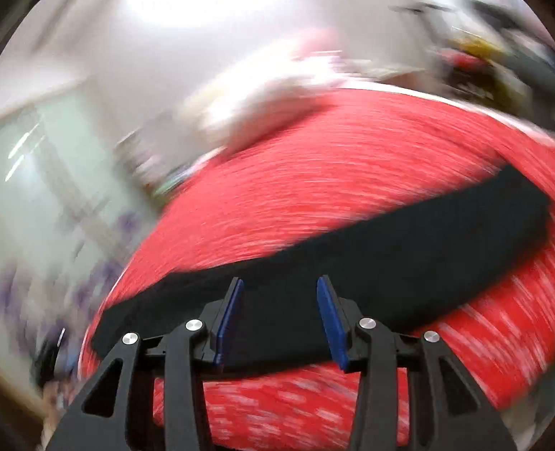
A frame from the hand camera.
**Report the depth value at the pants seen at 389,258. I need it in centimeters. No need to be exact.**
22

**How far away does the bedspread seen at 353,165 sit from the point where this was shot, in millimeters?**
436

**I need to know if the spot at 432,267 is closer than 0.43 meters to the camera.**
yes

